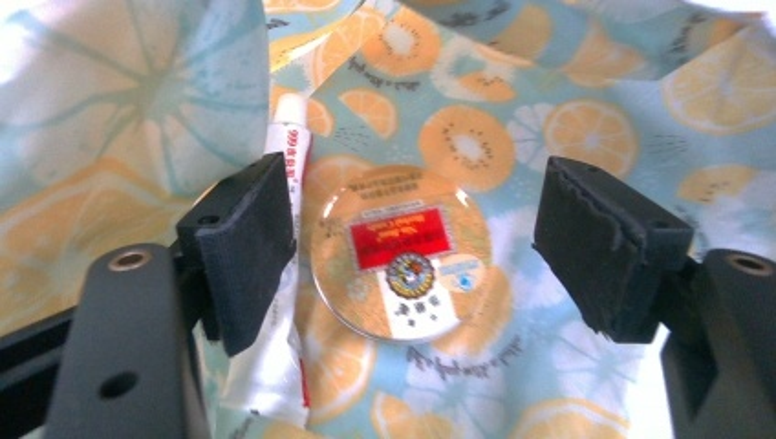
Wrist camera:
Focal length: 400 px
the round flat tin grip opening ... 6.8 centimetres.
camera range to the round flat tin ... 15.0 centimetres.
